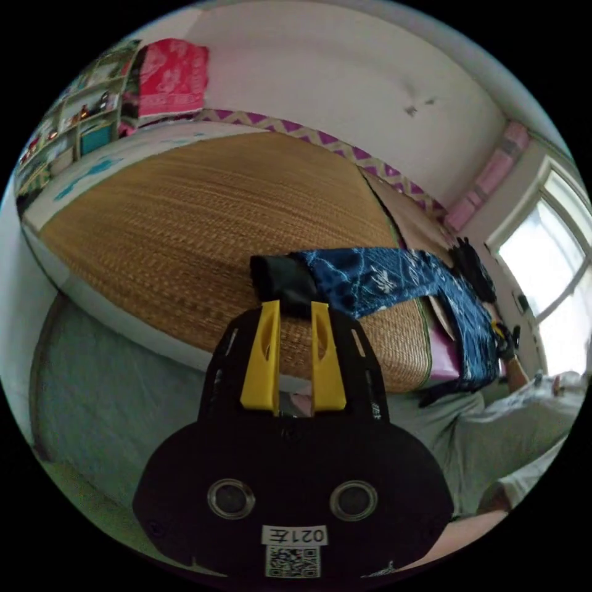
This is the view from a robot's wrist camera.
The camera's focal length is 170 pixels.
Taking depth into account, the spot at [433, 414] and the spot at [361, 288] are 51 cm apart.
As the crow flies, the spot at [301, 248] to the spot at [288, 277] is 13 cm.
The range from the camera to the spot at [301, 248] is 31 cm.
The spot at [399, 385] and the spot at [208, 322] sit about 32 cm from each other.
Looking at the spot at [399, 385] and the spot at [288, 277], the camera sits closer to the spot at [288, 277].
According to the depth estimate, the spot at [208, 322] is 20 cm from the camera.
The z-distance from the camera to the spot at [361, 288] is 29 cm.
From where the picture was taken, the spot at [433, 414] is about 38 cm away.
